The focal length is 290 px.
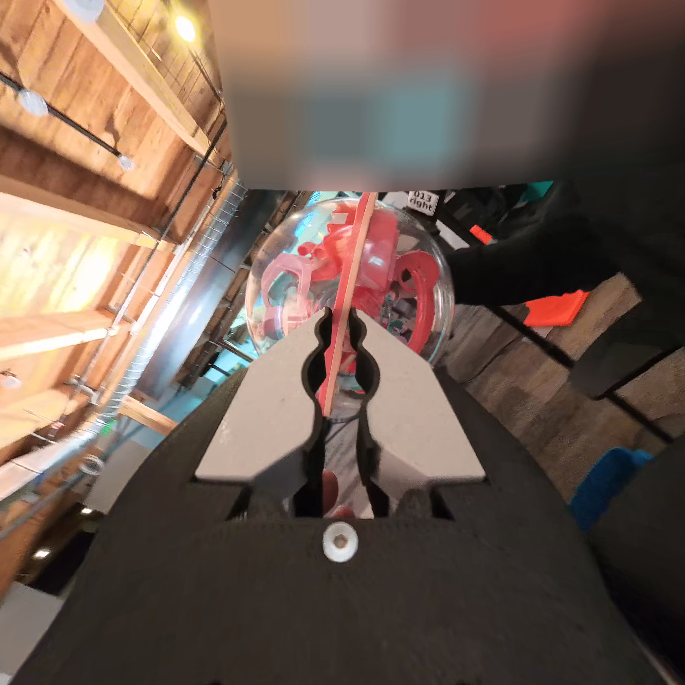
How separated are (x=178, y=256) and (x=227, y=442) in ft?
14.950

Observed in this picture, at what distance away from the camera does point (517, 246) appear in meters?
0.439

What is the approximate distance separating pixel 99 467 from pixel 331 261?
6489 mm

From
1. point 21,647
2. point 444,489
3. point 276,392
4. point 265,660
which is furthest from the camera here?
point 21,647

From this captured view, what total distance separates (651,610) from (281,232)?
58.4 centimetres

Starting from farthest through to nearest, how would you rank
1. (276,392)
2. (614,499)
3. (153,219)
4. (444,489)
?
(153,219)
(614,499)
(276,392)
(444,489)

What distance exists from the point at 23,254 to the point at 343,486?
3.510 meters

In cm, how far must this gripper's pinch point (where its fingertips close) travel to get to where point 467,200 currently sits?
256.7

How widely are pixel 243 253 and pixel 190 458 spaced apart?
4594 millimetres

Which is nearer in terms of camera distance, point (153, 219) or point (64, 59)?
point (64, 59)

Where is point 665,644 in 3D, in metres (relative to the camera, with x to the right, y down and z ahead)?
(0.362, 0.338, 0.321)

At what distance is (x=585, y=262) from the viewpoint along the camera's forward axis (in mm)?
394

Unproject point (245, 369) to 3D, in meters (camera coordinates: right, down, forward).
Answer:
(-0.032, 0.009, 0.095)

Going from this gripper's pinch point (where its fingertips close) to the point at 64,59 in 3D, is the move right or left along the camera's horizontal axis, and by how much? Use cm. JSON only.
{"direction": "left", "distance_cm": 187.8}

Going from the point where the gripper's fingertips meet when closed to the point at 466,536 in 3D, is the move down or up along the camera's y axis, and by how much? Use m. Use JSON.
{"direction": "down", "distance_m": 0.049}

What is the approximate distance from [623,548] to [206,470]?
1.986 ft

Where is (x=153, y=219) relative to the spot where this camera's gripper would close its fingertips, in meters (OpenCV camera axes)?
(-2.429, -1.572, 3.550)

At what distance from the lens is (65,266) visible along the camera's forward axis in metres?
2.931

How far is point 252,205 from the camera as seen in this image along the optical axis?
159.19 inches

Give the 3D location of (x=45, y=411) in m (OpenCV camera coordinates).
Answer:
(-3.626, 0.843, 3.508)

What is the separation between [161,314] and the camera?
12.231 ft

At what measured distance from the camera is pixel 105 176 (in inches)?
107.57

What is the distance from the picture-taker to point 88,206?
2.692 m

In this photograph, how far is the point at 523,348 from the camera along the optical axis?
5.633 feet

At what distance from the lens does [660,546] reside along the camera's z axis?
14.63 inches

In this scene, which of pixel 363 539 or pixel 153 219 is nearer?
pixel 363 539

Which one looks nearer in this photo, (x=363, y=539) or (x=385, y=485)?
(x=363, y=539)
